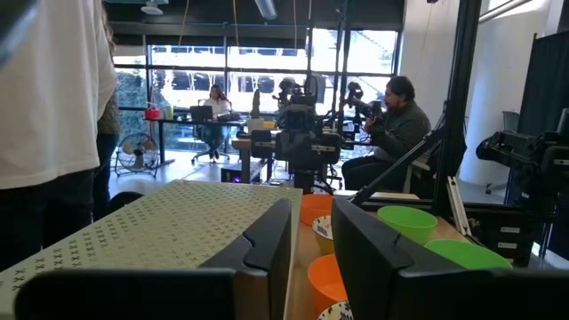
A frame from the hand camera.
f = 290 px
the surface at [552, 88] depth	226 cm
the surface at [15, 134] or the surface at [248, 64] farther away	the surface at [248, 64]
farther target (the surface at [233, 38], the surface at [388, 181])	the surface at [233, 38]
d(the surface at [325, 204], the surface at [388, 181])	20 cm
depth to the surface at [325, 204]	71 cm
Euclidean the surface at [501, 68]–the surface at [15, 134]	438 cm
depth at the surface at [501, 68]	343 cm
